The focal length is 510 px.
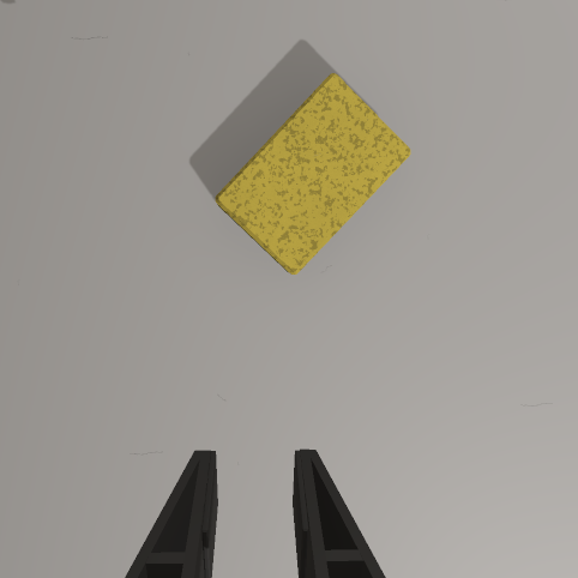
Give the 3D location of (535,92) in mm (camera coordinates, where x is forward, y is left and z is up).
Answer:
(307, -146, 116)

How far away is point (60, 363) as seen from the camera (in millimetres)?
297

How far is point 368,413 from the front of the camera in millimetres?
315

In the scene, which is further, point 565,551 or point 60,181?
point 565,551

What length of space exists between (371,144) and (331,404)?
15.5 cm

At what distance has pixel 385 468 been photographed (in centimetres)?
31.8

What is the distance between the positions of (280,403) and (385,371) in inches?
2.67

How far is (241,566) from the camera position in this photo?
0.316 m

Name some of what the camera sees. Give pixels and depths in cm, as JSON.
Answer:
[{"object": "sponge", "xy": [313, 174], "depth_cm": 27.4}]

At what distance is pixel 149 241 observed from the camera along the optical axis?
0.970ft

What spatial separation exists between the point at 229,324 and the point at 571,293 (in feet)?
0.694

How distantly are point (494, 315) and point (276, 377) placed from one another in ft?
0.458

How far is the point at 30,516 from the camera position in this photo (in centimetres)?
30.3

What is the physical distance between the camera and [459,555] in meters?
0.327

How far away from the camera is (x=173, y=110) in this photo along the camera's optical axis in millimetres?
291

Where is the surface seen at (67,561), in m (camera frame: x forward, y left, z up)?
(0.307, 0.137, -0.168)

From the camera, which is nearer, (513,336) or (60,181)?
(60,181)
